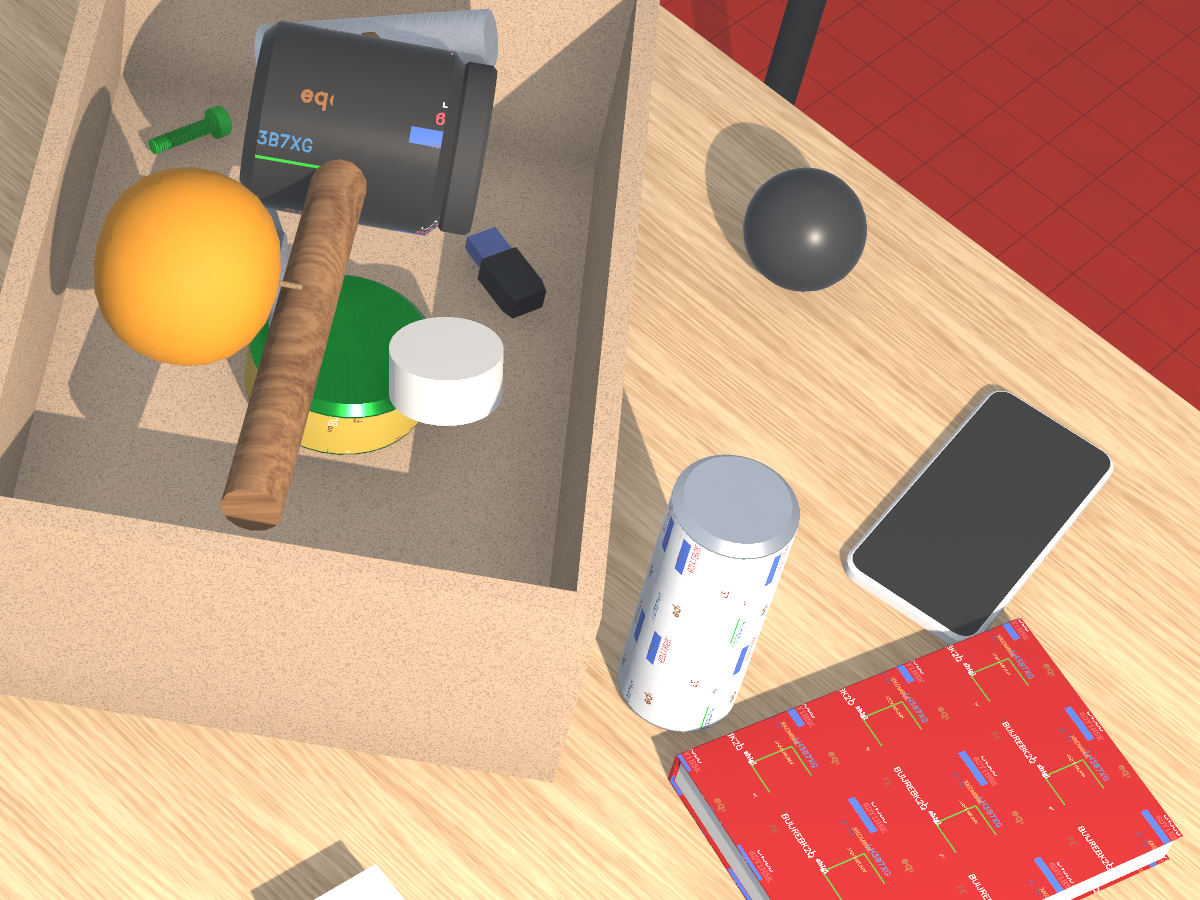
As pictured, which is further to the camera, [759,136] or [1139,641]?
[759,136]

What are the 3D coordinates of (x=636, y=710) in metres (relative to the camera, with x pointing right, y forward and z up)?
(0.016, 1.341, -0.112)

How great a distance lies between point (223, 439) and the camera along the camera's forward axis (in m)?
1.400

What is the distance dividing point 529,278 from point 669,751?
258mm

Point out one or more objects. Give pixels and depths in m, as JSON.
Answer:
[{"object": "bolt", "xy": [195, 130], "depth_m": 1.502}, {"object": "plug", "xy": [505, 273], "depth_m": 1.472}]

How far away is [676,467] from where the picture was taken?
1.439m

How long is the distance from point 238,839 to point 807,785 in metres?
0.240

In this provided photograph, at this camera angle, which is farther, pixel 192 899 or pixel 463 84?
pixel 463 84

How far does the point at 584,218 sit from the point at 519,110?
0.063m

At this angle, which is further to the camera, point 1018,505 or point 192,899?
point 1018,505

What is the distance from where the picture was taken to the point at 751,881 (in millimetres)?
1293

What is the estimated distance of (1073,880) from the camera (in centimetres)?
130.8

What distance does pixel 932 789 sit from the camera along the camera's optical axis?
1.325 m

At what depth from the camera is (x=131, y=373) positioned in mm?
1414

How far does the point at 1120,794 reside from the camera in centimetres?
134.0

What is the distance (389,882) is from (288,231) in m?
0.373

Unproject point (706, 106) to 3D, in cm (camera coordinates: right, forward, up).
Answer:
(5.5, 159.3, 17.6)

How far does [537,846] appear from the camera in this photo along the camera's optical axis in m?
1.297
